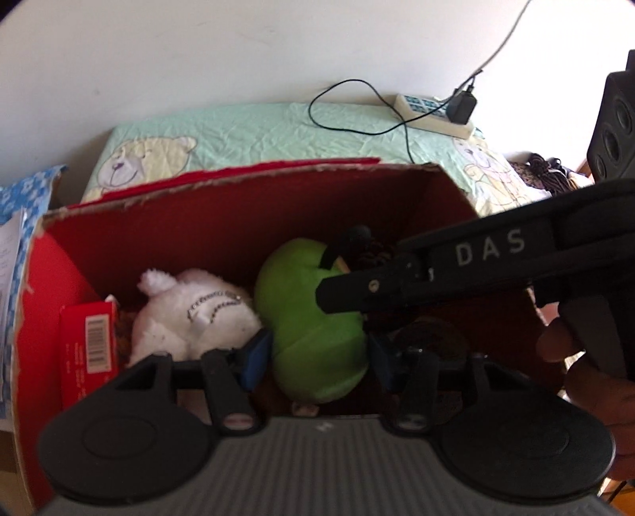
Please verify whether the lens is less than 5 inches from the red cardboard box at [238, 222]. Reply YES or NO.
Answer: NO
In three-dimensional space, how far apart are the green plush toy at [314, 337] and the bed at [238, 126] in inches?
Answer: 15.4
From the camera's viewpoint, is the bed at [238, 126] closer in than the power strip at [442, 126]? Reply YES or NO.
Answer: YES
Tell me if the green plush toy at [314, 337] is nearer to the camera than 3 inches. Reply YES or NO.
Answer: NO
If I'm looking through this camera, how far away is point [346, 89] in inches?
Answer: 19.4
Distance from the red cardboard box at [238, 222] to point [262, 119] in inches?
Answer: 12.7
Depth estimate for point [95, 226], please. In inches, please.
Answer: 5.5
